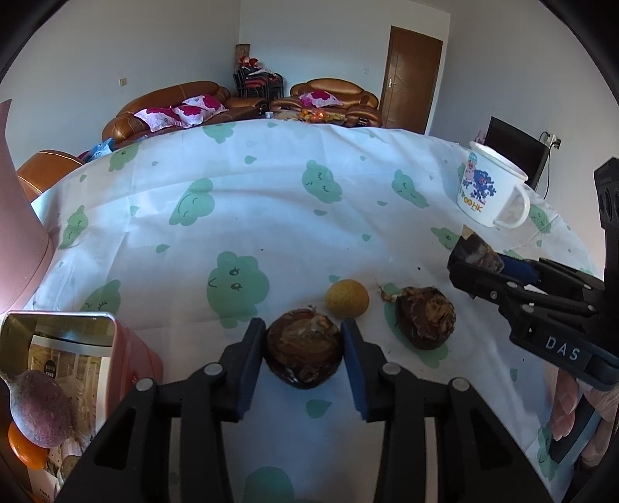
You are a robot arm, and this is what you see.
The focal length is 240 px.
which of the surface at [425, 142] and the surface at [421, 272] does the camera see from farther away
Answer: surface at [425, 142]
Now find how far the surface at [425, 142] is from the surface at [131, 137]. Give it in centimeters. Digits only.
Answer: 219
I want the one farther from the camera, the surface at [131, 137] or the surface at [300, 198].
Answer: surface at [131, 137]
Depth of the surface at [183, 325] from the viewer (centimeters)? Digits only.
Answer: 13
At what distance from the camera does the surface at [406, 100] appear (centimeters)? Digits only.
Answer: 296
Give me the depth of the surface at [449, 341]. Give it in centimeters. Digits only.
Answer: 14
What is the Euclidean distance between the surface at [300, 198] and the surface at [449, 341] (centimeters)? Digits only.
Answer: 19
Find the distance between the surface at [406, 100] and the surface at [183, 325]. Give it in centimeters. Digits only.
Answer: 436
